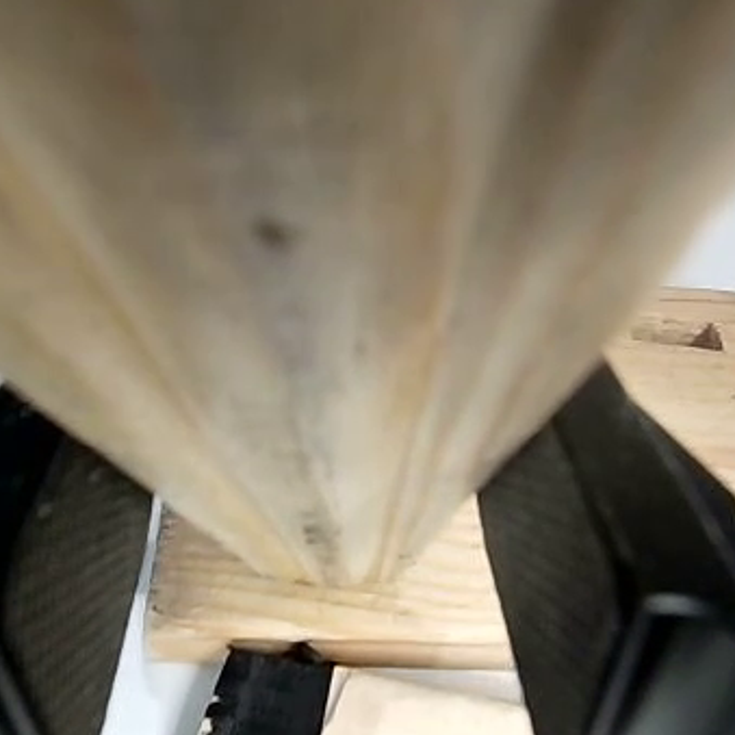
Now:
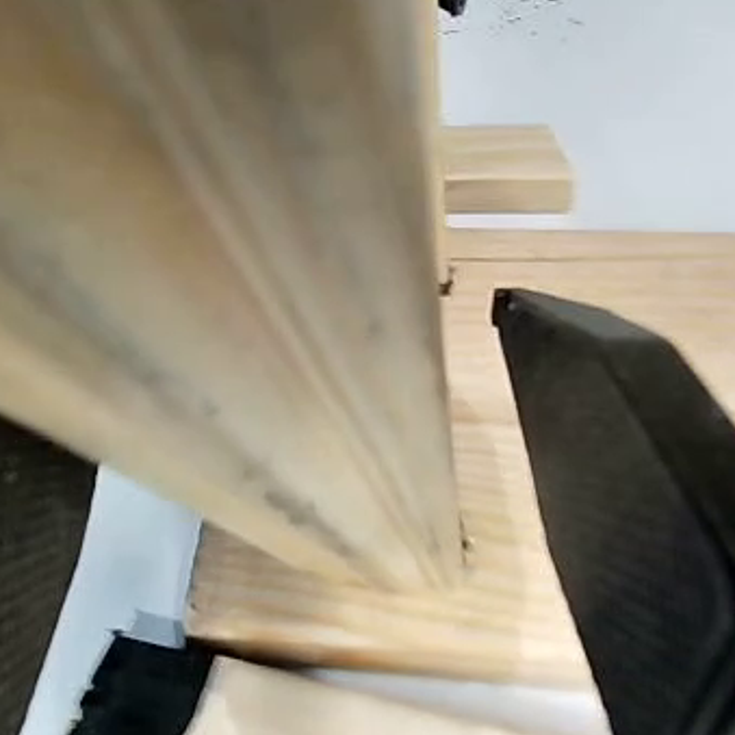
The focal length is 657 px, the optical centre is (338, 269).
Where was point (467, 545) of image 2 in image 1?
hidden
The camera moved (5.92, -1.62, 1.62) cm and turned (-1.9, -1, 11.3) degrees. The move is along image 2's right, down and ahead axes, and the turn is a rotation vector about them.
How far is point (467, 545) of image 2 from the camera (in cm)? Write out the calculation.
Same point in image 1: hidden, so can't triangulate
Depth ≈ 16.2 cm
